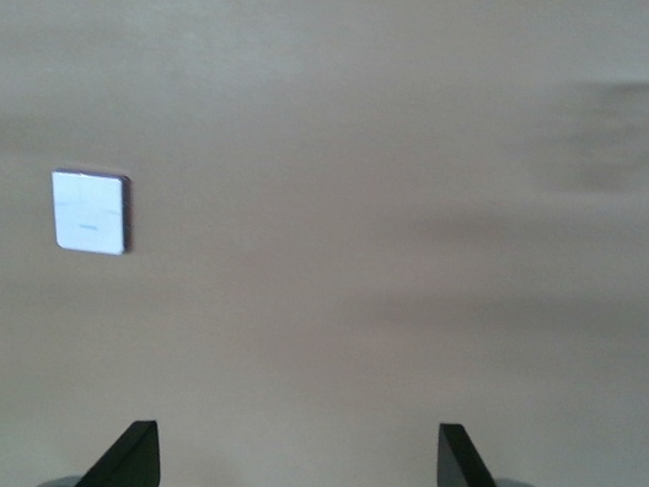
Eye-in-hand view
Query: Ranking the spot at 341,229 and the spot at 32,427 by distance from the camera, which comes out farther?
a: the spot at 32,427
b: the spot at 341,229
Result: a
Query: Check whether the distance from the camera to the spot at 534,132 is below 30 cm.
a: No
b: Yes
Result: a
Query: How far does the camera sit from the spot at 6,234?
a: 54.9 cm
b: 92.3 cm
c: 155.0 cm
d: 260.4 cm
Result: a
